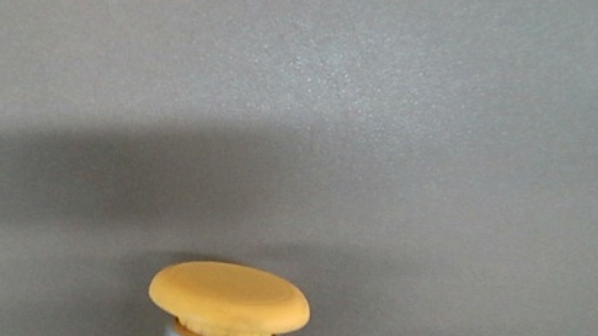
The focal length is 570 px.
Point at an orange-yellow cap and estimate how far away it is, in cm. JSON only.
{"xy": [229, 303], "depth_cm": 12.7}
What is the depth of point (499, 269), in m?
0.179
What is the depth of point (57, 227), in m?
0.175
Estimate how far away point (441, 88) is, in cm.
17.2
